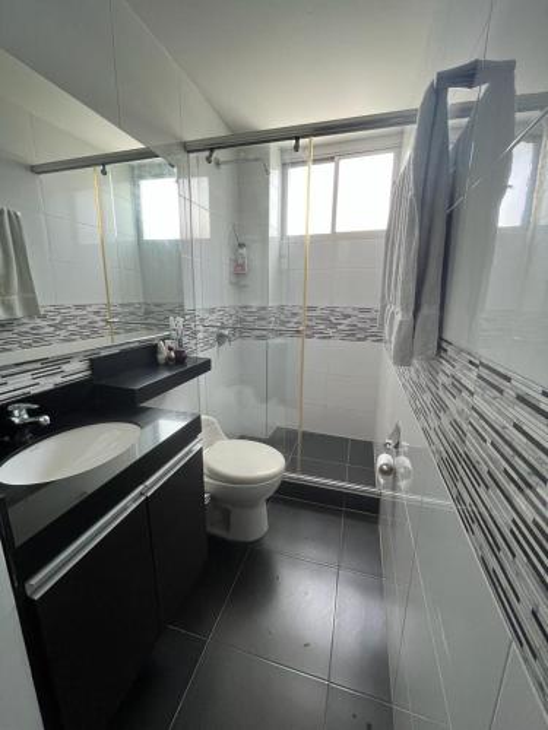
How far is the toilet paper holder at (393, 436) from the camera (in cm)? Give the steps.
Edges: (396, 422), (393, 450)
Real span ≈ 11.7 cm
Span in pixels = √((396 − 393)² + (450 − 422)²) = 28 px
Focal length ≈ 300 px
Depth = focal length × real span ÷ span in pixels = 300 × 11.7 ÷ 28 = 125.4 cm
